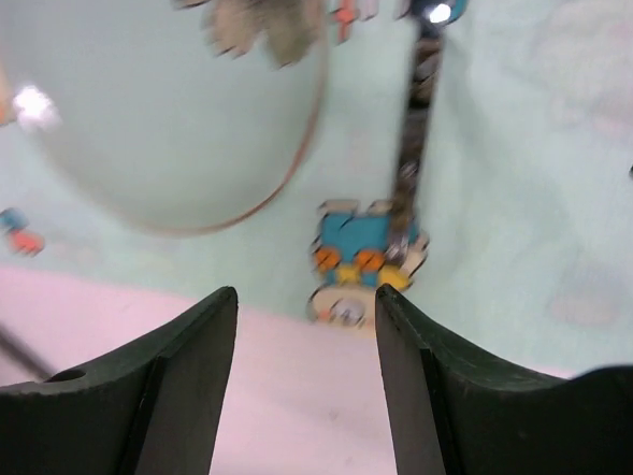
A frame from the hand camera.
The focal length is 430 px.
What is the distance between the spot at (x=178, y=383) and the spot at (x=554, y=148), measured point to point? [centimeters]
18.2 cm
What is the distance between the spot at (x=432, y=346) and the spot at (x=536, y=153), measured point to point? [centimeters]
14.2 cm
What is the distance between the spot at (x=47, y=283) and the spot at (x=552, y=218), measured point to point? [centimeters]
36.4 cm
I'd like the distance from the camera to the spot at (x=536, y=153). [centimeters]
19.1 cm
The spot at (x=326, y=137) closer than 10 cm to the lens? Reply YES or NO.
NO
